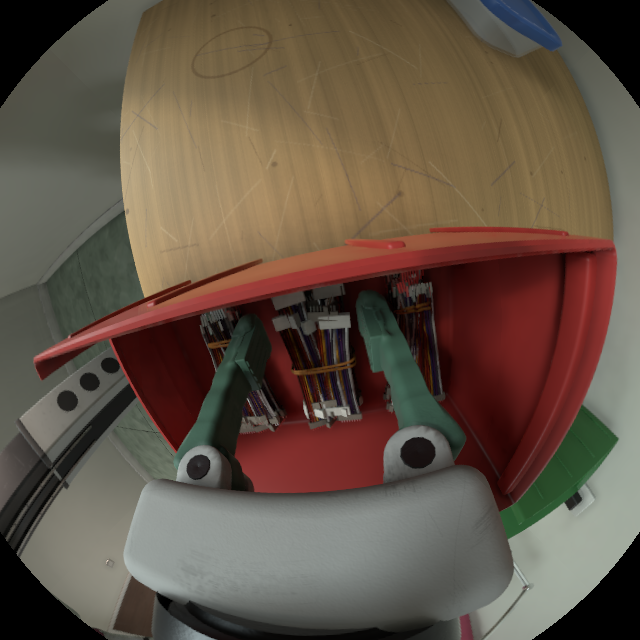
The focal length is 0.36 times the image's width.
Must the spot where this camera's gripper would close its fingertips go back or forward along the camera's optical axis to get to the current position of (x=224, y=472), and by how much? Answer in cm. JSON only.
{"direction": "back", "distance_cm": 8.1}

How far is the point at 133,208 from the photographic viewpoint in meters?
0.137

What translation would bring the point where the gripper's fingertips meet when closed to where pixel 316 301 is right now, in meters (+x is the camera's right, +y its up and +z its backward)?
(0.003, 0.014, -0.004)

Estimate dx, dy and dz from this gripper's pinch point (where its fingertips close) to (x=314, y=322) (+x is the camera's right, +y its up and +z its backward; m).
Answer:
(0.002, 0.001, -0.003)

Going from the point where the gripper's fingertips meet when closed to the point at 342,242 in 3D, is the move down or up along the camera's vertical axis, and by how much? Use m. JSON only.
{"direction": "up", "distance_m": 0.055}

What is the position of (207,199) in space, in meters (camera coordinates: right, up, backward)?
(-0.081, 0.087, -0.138)

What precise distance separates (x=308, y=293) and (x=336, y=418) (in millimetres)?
100

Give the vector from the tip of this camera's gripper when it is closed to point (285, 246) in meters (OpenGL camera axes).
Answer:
(-0.018, 0.053, -0.014)

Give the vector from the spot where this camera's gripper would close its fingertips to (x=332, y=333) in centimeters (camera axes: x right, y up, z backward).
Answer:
(1.3, -0.5, -0.4)

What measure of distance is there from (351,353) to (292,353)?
39 mm

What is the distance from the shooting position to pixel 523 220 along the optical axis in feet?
0.430

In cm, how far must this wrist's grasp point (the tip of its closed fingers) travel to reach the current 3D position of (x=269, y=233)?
6.9

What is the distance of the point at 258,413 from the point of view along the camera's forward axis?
165 mm

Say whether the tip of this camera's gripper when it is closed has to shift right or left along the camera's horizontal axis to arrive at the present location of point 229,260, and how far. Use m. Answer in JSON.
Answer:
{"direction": "left", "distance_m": 0.060}

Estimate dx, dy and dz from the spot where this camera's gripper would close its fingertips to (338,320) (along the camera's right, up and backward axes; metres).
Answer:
(0.016, 0.003, 0.001)

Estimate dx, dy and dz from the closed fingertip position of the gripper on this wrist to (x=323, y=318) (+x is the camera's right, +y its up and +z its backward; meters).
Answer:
(0.007, 0.004, 0.000)

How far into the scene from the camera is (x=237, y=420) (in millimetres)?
88

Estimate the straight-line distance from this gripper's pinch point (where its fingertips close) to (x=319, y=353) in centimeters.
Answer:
2.2

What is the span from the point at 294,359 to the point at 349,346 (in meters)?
0.037

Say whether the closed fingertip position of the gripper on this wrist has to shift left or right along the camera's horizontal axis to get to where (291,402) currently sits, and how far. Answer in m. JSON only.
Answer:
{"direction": "left", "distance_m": 0.019}
